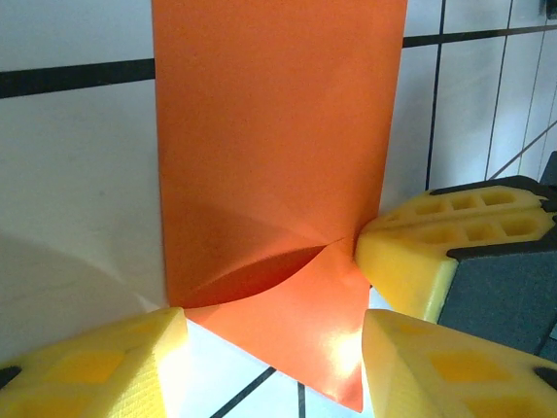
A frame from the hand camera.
gripper advance to level with the paper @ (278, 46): 4 centimeters
in-hand camera vertical offset from the tool axis to the paper: 6 centimeters up
